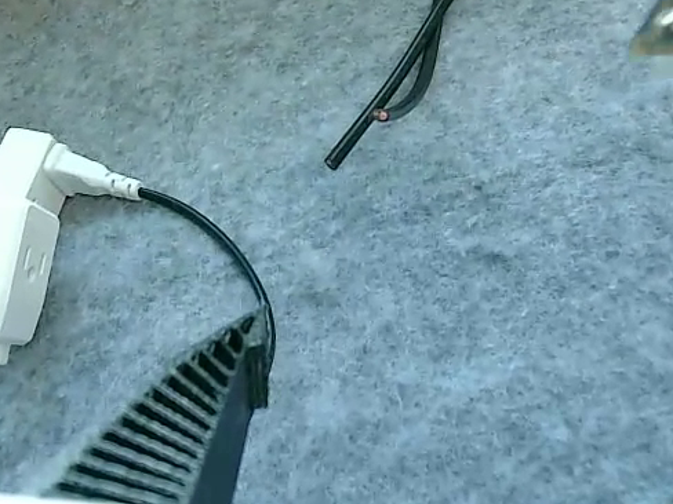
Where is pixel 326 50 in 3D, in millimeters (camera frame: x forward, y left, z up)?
(260, 4, 85)

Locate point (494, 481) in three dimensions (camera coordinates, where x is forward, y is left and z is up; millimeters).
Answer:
(172, -42, -61)

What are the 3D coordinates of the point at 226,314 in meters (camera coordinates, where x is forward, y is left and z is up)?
(0.213, 0.038, -0.022)

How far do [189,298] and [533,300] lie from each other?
0.377 ft

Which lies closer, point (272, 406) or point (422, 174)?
point (272, 406)

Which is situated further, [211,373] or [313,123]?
[313,123]

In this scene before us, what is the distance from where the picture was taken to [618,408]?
0.567ft

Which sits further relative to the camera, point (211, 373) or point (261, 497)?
point (261, 497)

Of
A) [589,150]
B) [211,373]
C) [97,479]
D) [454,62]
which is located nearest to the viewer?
[97,479]

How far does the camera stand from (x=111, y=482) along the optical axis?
0.08 metres

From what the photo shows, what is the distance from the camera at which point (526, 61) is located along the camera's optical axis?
0.23 metres

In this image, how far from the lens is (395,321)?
0.20 metres

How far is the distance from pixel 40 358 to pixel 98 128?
10.7cm

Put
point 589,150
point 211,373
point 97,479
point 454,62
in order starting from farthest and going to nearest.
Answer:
point 454,62 → point 589,150 → point 211,373 → point 97,479

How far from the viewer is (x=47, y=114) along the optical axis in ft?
0.94

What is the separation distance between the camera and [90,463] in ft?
0.28

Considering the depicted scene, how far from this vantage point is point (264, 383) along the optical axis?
12.0 cm

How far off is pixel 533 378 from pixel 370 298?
5.4 cm

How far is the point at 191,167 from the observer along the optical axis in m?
0.25

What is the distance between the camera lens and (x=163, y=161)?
0.833ft

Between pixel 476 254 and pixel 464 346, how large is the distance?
3.1cm

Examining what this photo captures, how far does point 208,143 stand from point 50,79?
10.7cm

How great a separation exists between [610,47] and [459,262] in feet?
0.32
